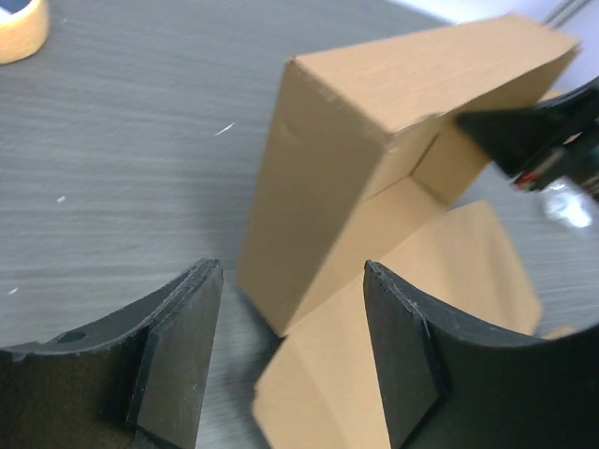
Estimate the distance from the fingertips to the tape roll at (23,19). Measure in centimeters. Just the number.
30.4
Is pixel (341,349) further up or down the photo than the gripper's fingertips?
down
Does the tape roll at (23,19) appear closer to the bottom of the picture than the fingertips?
no
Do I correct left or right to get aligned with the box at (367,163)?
right
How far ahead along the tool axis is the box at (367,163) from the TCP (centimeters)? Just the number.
3.3
